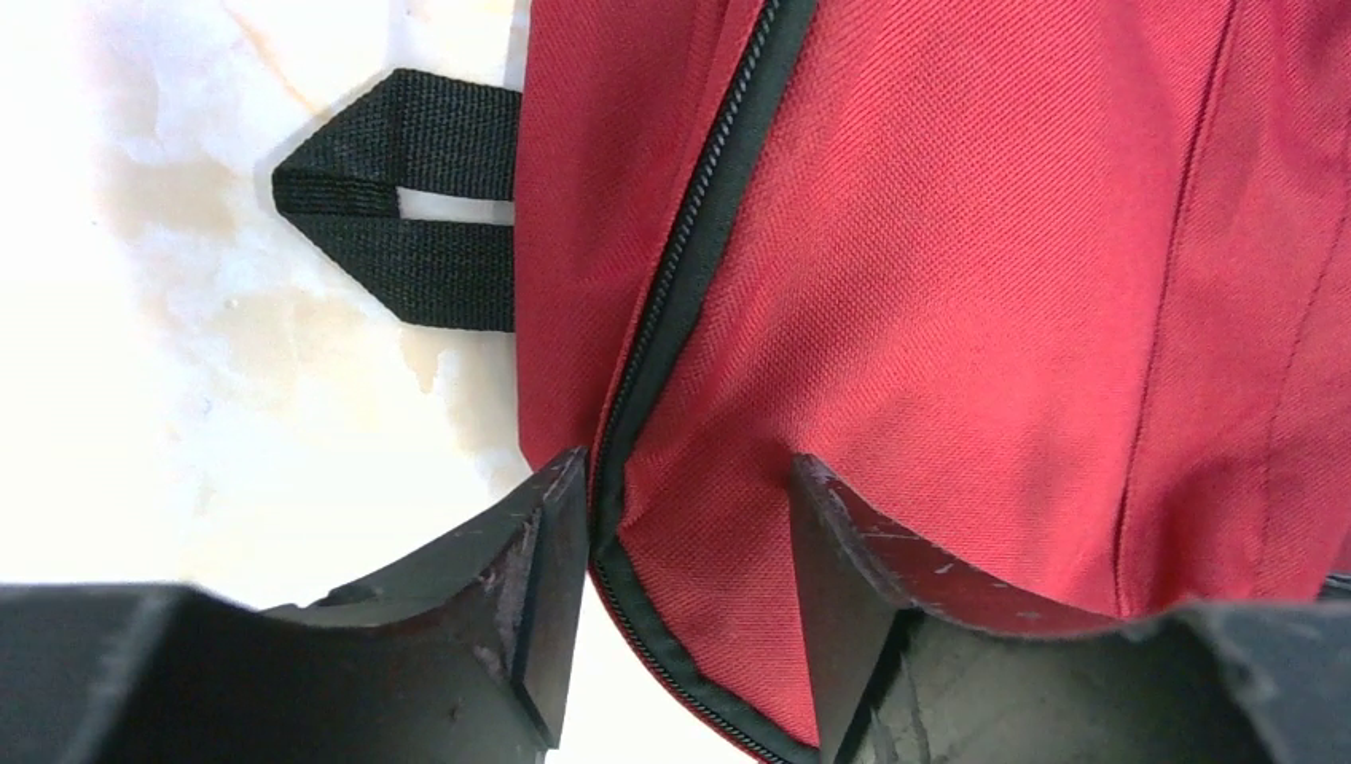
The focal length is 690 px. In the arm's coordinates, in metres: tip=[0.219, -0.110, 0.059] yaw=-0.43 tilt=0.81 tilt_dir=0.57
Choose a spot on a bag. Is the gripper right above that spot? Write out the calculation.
Bag: pixel (926, 242)
Spot straight below the gripper: (687, 471)
Gap right in the image ≈ 0.046 m
Gap up in the image ≈ 0.049 m
Image right, in the arm's axes = (cos(yaw), sin(yaw)) = (cos(-0.43), sin(-0.43)) = (0.909, -0.417)
Image up, in the arm's axes = (-sin(yaw), cos(yaw)) = (0.417, 0.909)
Move = gap right × image right + gap up × image up = 0.046 × (0.909, -0.417) + 0.049 × (0.417, 0.909) = (0.062, 0.025) m
Goal = tip + move = (0.219, -0.110) + (0.062, 0.025) = (0.281, -0.085) m
Distance to move = √(0.062² + 0.025²) = 0.067 m
Lined up (within 0.02 m)? 0.067 ≥ 0.02, so no
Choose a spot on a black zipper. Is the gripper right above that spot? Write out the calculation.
Black zipper: pixel (697, 245)
Spot straight below the gripper: (687, 471)
Gap right in the image ≈ -0.007 m
Gap up in the image ≈ 0.049 m
Image right, in the arm's axes = (cos(yaw), sin(yaw)) = (cos(-0.43), sin(-0.43)) = (0.909, -0.417)
Image up, in the arm's axes = (-sin(yaw), cos(yaw)) = (0.417, 0.909)
Move = gap right × image right + gap up × image up = -0.007 × (0.909, -0.417) + 0.049 × (0.417, 0.909) = (0.014, 0.047) m
Goal = tip + move = (0.219, -0.110) + (0.014, 0.047) = (0.233, -0.063) m
Distance to move = √(0.014² + 0.047²) = 0.049 m
Lined up (within 0.02 m)? 0.049 ≥ 0.02, so no
